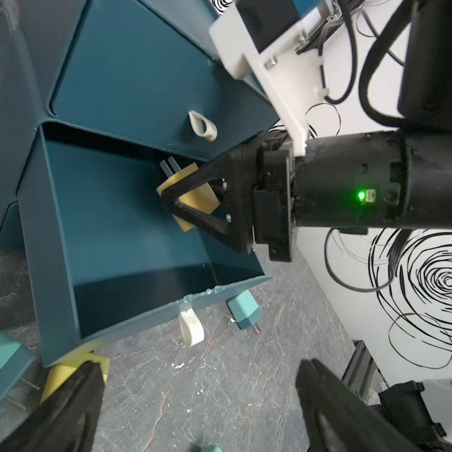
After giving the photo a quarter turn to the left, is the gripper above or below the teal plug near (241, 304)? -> Below
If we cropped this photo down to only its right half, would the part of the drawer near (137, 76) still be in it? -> No
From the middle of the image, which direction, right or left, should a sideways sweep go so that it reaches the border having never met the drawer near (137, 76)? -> Right
